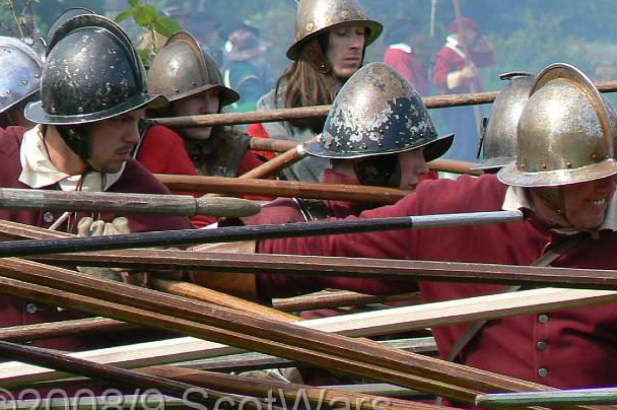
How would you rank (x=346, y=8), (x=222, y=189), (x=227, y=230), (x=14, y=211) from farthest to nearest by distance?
(x=346, y=8), (x=222, y=189), (x=14, y=211), (x=227, y=230)

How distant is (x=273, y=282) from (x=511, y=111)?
365 centimetres

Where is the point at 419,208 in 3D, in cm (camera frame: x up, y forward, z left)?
(-1, 891, -32)

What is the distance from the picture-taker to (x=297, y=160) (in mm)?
12618

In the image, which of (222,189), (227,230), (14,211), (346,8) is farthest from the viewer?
(346,8)

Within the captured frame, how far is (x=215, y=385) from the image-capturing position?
8110mm

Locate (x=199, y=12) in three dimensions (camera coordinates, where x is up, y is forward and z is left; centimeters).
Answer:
(196, 3175, 111)

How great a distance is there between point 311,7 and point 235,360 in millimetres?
6522

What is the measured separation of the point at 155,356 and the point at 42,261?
1.30 feet

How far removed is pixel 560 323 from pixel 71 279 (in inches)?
59.5

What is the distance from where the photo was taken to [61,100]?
32.4 feet

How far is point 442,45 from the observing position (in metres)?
31.4

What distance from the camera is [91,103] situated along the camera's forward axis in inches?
385

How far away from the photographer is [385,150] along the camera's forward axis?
35.2 feet

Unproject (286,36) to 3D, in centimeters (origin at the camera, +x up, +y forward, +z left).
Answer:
(175, 3235, 23)

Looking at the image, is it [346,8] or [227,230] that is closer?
[227,230]

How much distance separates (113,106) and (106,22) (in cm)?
51

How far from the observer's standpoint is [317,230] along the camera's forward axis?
789cm

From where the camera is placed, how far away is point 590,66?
33.2 meters

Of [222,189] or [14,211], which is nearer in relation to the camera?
[14,211]

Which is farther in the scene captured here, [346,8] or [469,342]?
[346,8]

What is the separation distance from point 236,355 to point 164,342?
100cm

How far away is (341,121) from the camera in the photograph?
434 inches
